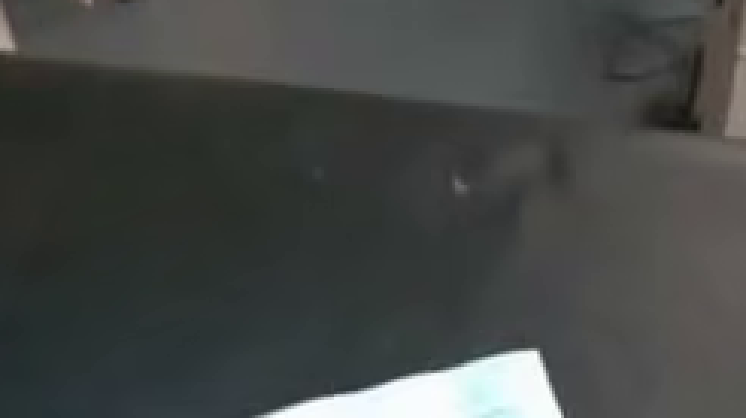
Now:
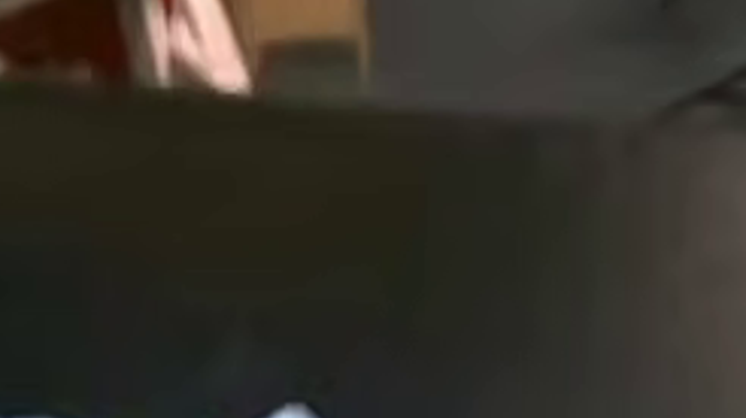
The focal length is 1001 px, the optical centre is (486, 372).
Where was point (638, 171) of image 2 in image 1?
[569, 216]
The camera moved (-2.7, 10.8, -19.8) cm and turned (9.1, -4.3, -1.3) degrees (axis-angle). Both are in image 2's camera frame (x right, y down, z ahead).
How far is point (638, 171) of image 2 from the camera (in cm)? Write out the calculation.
Match in image 1: (569, 216)
Lens distortion: small
With the camera's turn undone = (569, 216) rotated by (-9.1, 4.3, 1.3) degrees = (646, 378)
Disparity in y = 378 - 171 = 207 px
Pixels from centre = 378 - 372 = 6 px
Depth = (focal length * move down - pixels from centre * move ahead) / disparity = (1001 * 10.8 - 6 * (-19.8)) / 207 = (10810.8 - (-118.8)) / 207 = 10929.6 / 207 = 52.8 cm
